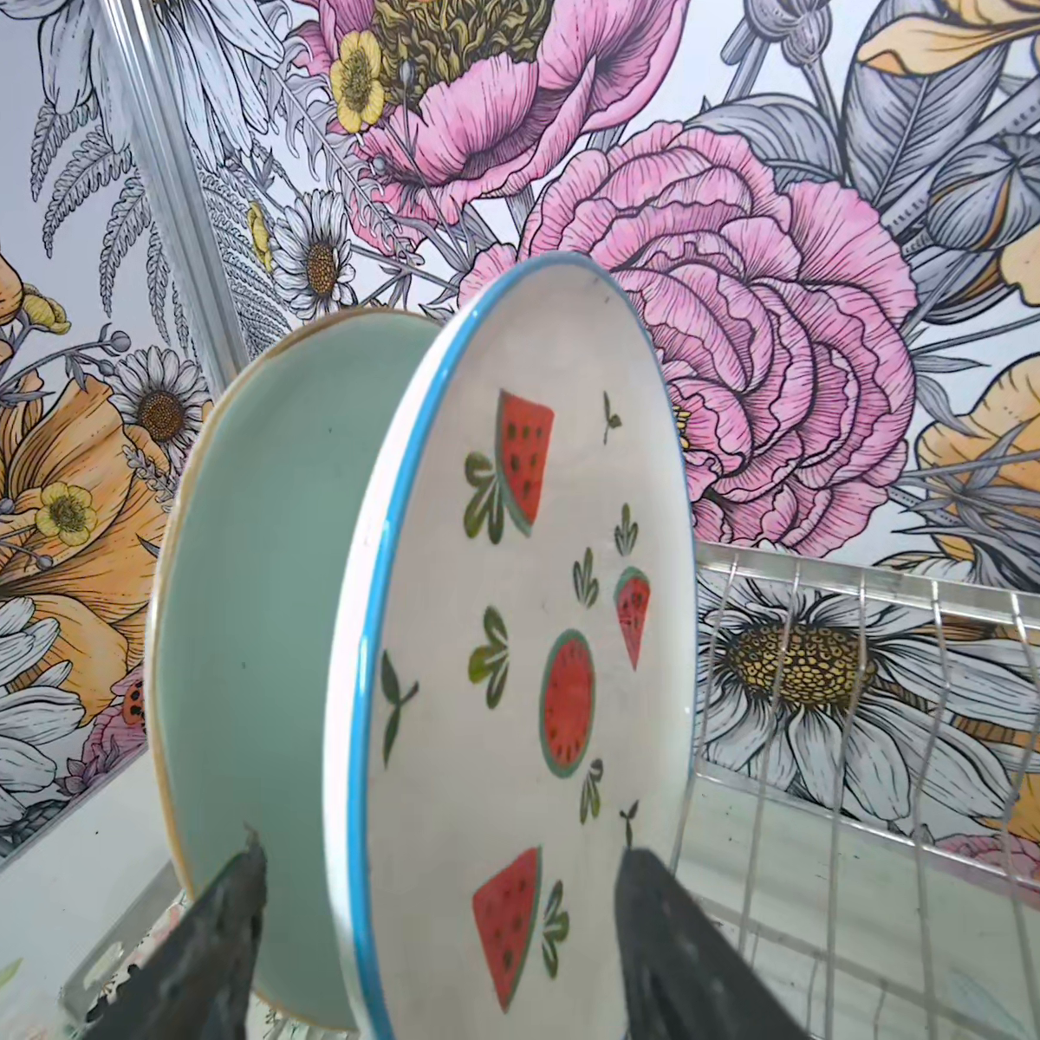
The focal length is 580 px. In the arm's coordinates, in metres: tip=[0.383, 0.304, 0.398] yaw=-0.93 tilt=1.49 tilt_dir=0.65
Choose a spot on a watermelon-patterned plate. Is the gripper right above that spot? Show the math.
Watermelon-patterned plate: at (511, 652)
Spot straight below the gripper: (456, 997)
Offset right in the image ≈ 0.018 m
Offset up in the image ≈ 0.056 m
Image right, in the arm's axes = (cos(yaw), sin(yaw)) = (cos(-0.93), sin(-0.93)) = (0.598, -0.802)
Image up, in the arm's axes = (-sin(yaw), cos(yaw)) = (0.802, 0.598)
Move = offset right * image right + offset up * image up = 0.018 * (0.598, -0.802) + 0.056 * (0.802, 0.598) = (0.056, 0.019) m
New position = tip + move = (0.383, 0.304) + (0.056, 0.019) = (0.439, 0.323) m
Length of the move = sqrt(0.056^2 + 0.019^2) = 0.059 m
Lined up (within 0.02 m)? 0.059 >= 0.02, so no
